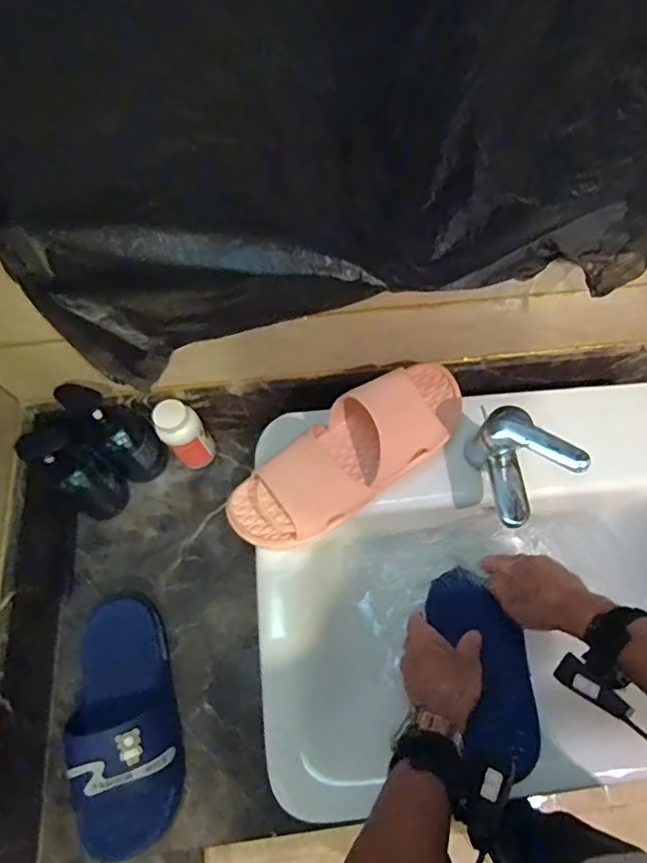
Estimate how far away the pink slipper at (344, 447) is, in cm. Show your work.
Edge pixels: (239, 537), (454, 376)
True size across the line of sight: about 29.7 cm
Apparent size = sqrt((454 - 239)^2 + (537 - 376)^2) = 269 px
Focal length: about 550 px
Distance from the camera = focal length * true size / apparent size = 550 * 29.7 / 269 = 60.7 cm
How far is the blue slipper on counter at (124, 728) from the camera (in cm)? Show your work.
Edge pixels: (104, 600), (138, 856)
True size across the line of sight: about 29.1 cm
Apparent size = sqrt((138 - 104)^2 + (856 - 600)^2) = 258 px
Distance from the camera = focal length * true size / apparent size = 550 * 29.1 / 258 = 62.0 cm
